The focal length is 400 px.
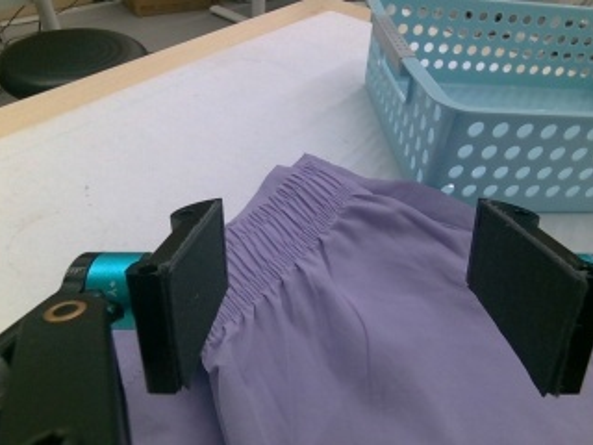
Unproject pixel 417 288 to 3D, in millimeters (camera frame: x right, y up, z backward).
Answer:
(65, -35, -211)

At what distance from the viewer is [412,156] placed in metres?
0.275

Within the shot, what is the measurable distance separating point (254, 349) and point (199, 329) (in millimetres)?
90

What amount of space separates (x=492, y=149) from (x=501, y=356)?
0.387ft

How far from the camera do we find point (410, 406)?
0.176 metres

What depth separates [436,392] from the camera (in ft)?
0.595

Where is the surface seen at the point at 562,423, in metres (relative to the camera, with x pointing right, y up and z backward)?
(0.117, -0.088, -0.170)

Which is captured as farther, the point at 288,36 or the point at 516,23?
the point at 288,36

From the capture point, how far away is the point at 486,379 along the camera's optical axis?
0.186 m

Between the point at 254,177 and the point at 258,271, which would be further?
the point at 254,177

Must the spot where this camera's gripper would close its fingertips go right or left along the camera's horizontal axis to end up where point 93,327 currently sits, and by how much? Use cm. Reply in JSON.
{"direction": "left", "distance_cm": 4.4}

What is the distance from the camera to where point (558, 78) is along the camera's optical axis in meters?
0.408

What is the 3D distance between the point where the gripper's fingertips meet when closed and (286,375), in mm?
86

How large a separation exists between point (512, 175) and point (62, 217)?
0.921 feet

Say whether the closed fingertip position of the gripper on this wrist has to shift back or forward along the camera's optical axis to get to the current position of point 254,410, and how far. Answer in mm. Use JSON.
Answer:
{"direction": "forward", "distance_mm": 40}

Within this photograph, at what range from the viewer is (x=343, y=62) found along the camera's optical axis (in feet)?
1.454

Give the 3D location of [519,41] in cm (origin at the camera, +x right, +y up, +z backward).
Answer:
(21.7, 17.6, -38.0)

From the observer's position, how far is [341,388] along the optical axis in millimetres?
173

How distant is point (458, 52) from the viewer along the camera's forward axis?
15.21 inches

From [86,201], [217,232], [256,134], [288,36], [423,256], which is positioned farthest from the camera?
[288,36]

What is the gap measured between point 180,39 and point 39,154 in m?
1.995

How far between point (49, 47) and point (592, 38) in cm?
103.4

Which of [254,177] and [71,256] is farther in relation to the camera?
[254,177]

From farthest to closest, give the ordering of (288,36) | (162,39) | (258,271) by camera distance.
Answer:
1. (162,39)
2. (288,36)
3. (258,271)

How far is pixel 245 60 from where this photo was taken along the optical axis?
1.392 ft

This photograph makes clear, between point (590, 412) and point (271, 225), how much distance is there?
0.564 feet

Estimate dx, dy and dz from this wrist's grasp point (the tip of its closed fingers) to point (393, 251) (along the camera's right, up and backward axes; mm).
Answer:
(39, -14, -109)
